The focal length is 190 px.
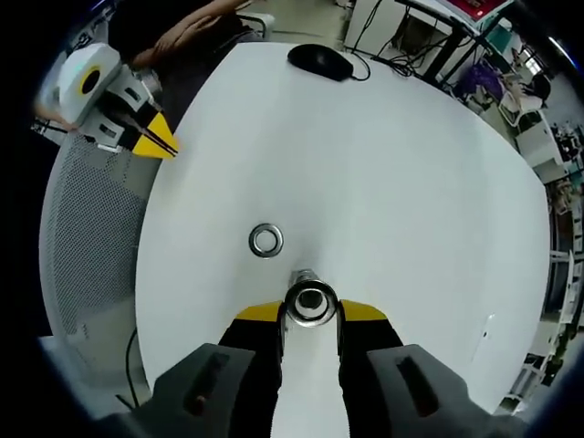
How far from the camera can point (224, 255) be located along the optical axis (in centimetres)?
19.4

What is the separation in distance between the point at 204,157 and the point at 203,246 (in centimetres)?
11.1

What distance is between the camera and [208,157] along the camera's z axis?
21.2cm

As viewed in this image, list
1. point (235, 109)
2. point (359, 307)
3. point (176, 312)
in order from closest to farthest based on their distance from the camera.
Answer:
point (359, 307) → point (176, 312) → point (235, 109)

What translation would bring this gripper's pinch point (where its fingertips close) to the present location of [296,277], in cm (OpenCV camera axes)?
(-1.8, 0.5, 5.9)

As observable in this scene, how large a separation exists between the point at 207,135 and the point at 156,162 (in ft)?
0.292

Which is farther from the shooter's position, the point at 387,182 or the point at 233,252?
the point at 387,182

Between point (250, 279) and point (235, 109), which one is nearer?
point (250, 279)

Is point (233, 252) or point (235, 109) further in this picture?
point (235, 109)

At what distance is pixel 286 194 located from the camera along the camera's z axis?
8.21 inches

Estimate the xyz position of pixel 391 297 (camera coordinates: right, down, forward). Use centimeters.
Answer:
(10.3, 9.2, 19.4)

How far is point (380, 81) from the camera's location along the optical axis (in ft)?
0.835

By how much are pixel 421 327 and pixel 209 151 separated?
358 millimetres

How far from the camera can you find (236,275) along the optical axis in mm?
191

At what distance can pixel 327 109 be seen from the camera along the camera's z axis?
23.3 cm

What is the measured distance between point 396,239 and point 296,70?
0.967ft

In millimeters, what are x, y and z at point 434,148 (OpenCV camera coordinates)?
(206, -109, 235)

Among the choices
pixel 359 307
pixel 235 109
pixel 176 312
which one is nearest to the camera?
pixel 359 307

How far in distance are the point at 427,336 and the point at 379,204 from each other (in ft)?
0.647

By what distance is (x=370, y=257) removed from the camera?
201 mm

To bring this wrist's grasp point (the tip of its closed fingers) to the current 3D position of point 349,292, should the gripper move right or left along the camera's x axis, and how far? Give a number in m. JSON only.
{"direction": "right", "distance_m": 0.039}

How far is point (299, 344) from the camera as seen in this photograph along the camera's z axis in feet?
0.592

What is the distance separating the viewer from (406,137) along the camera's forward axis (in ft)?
0.765

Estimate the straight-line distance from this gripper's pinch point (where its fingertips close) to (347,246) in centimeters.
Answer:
8.6

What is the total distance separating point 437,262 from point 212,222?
0.283 m

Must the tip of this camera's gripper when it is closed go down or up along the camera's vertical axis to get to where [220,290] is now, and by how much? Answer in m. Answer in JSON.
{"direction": "down", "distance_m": 0.024}

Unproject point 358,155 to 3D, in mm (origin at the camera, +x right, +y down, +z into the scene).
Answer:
(68, -77, 222)
